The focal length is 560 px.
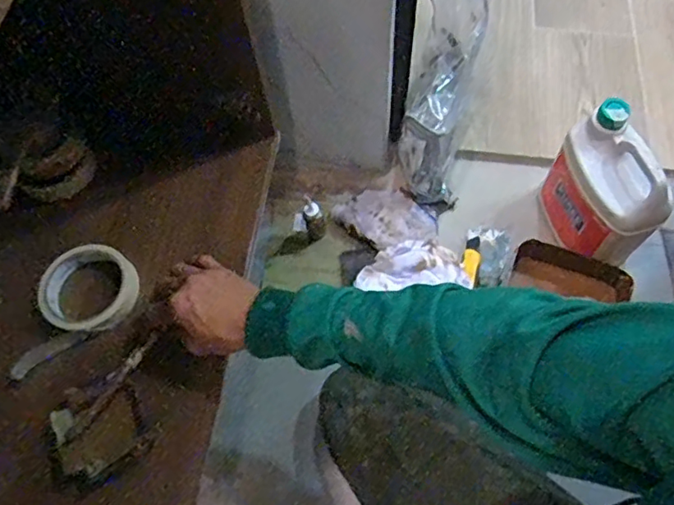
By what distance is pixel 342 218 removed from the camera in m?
0.922

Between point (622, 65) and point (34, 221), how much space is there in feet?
3.303

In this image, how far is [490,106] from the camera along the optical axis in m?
1.005

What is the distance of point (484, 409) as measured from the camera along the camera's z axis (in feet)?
1.388

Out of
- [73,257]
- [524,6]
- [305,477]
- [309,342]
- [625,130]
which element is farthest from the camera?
[524,6]

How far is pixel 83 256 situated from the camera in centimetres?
65.4

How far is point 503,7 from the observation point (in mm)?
1096

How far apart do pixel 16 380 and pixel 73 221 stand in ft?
0.600

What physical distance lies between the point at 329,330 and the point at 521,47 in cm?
82.4

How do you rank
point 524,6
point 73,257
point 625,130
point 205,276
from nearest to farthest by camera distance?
point 205,276 < point 73,257 < point 625,130 < point 524,6

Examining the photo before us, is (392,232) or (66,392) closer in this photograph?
(66,392)

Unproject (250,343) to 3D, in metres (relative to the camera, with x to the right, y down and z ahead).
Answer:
(-0.080, 0.085, 0.545)

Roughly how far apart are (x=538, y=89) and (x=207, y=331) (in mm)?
795

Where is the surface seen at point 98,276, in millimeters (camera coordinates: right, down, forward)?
(-266, 25, 663)

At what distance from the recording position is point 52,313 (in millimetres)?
630

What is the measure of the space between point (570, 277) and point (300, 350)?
19.58 inches

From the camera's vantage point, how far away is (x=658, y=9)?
3.590 feet

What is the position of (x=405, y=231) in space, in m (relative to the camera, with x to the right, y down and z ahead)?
(0.112, -0.034, 0.901)

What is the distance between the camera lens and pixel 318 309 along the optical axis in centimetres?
50.6

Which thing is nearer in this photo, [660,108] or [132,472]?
[132,472]

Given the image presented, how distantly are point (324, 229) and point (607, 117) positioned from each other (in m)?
0.466

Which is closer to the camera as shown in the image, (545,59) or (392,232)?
(392,232)

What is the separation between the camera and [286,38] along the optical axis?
0.708m
